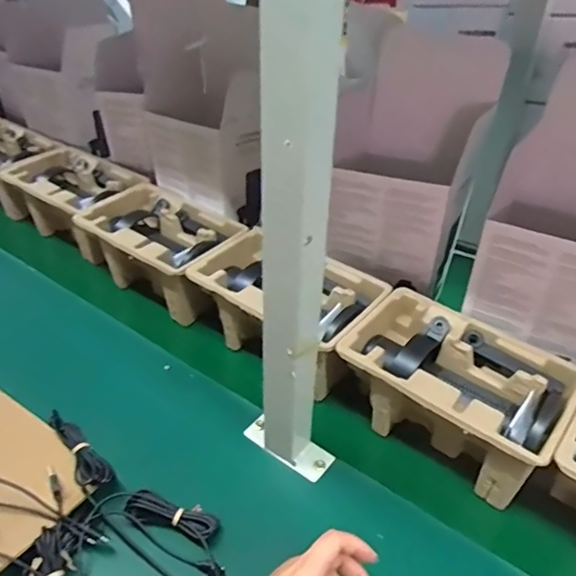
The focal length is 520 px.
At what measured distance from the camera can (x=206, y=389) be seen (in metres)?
0.670

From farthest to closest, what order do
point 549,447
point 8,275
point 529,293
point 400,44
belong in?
1. point 8,275
2. point 400,44
3. point 529,293
4. point 549,447

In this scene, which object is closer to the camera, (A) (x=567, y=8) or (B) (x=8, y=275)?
(A) (x=567, y=8)

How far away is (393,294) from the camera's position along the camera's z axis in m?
0.633

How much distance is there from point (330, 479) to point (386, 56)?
63.3cm

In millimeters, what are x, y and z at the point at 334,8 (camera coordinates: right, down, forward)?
(28, -168, 317)

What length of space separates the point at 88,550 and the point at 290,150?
0.403m

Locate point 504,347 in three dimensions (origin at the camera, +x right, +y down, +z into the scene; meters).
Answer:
(0.239, 0.066, 0.576)

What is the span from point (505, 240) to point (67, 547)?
20.46 inches

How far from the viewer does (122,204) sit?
0.819 m

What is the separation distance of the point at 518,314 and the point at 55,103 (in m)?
0.900

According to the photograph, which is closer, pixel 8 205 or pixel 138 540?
pixel 138 540

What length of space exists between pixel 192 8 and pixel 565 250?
0.685 metres

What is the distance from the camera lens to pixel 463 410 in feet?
1.653

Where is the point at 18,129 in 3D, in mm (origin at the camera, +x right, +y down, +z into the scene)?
(-546, -321, 1063)

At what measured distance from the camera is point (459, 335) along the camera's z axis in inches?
23.12

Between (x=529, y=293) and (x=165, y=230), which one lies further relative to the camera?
(x=165, y=230)

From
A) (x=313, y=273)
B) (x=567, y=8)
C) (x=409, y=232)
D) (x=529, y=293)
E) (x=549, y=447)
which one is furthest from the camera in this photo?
(x=567, y=8)

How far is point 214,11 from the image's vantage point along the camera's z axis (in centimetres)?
85.1

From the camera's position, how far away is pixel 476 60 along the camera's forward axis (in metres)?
0.837

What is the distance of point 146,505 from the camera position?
502 millimetres

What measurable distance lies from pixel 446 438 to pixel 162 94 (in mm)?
633

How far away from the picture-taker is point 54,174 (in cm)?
90.9
